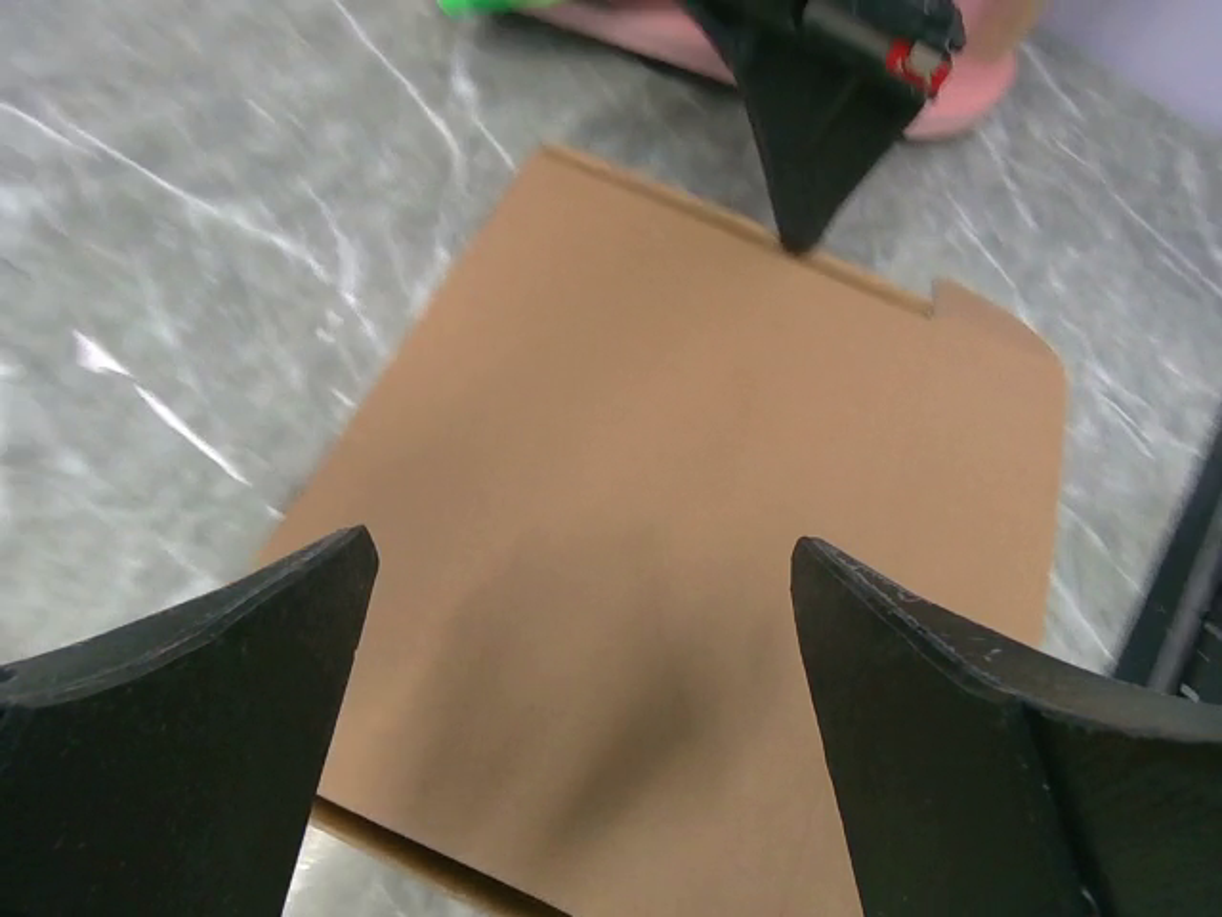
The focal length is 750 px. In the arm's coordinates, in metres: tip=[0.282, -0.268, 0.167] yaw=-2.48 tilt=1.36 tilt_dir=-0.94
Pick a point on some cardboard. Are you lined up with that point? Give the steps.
Cardboard: at (634, 400)
Going straight down, the gripper lands at: (540, 656)
Offset right in the picture ≈ 0.030 m
Offset up in the picture ≈ 0.093 m
Picture right, in the arm's axes = (cos(yaw), sin(yaw)) = (cos(-2.48), sin(-2.48)) = (-0.789, -0.614)
Picture up, in the arm's axes = (-sin(yaw), cos(yaw)) = (0.614, -0.789)
Move = offset right × picture right + offset up × picture up = 0.030 × (-0.789, -0.614) + 0.093 × (0.614, -0.789) = (0.033, -0.092) m
Target = tip + move = (0.282, -0.268) + (0.033, -0.092) = (0.315, -0.360) m
Length of the move = √(0.033² + (-0.092)²) = 0.098 m
Lined up (within 0.02 m)? 0.098 ≥ 0.02, so no
